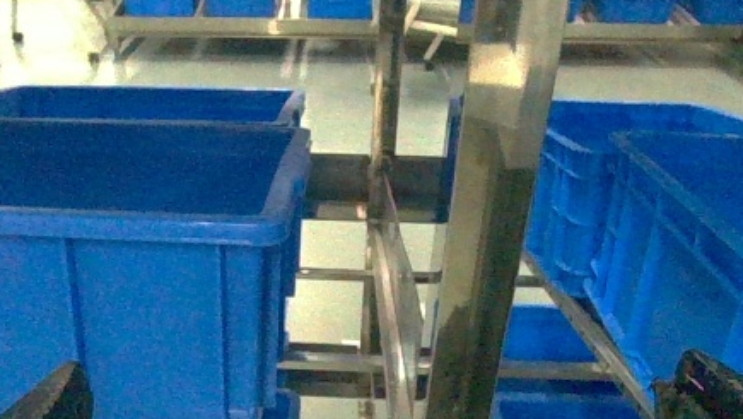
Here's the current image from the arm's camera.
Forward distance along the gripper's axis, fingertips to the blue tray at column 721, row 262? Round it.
29 centimeters
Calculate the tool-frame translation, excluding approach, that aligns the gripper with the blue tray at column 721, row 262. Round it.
25 centimeters right / 17 centimeters down
